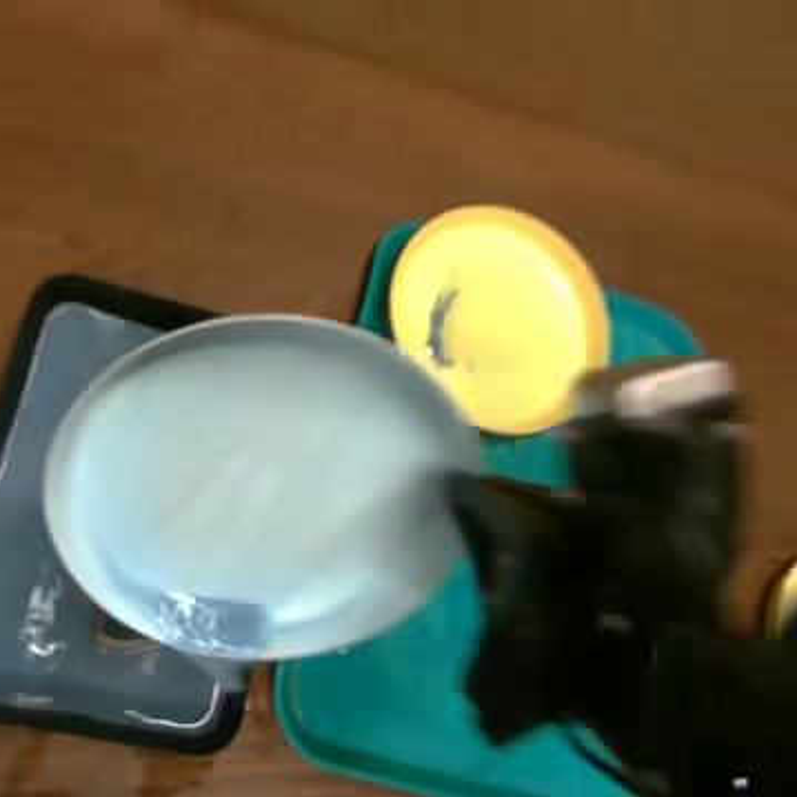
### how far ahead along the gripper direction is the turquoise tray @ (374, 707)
Moving straight along its axis, the tool tip reaches the level of the turquoise tray after 26.3cm.

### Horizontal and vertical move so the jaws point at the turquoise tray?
You point straight at the turquoise tray after moving 4.5cm right and 31.2cm down.

